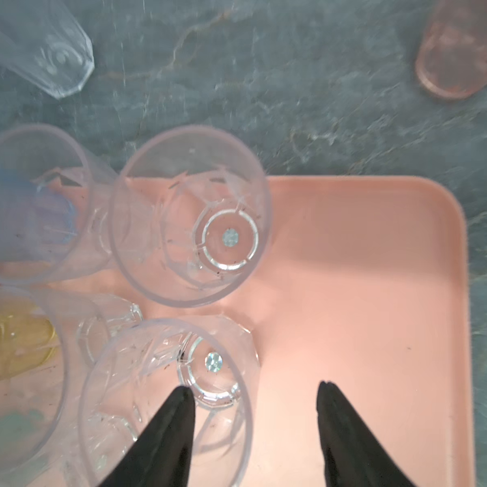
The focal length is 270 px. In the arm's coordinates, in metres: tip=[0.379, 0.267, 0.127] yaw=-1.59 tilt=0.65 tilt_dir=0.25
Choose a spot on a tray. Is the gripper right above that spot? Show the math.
Tray: pixel (351, 303)
Where the gripper would land: (281, 337)
Offset right in the image ≈ 0.052 m
Offset up in the image ≈ 0.024 m
Image right, in the arm's axes = (cos(yaw), sin(yaw)) = (cos(-1.59), sin(-1.59)) = (-0.019, -1.000)
Image up, in the arm's axes = (-sin(yaw), cos(yaw)) = (1.000, -0.019)
Move = offset right * image right + offset up * image up = 0.052 * (-0.019, -1.000) + 0.024 * (1.000, -0.019) = (0.023, -0.052) m
New position = tip + move = (0.379, 0.267) + (0.023, -0.052) = (0.402, 0.215) m
Length of the move = sqrt(0.023^2 + (-0.052)^2) = 0.057 m
Lined up (within 0.02 m)? 0.057 >= 0.02, so no
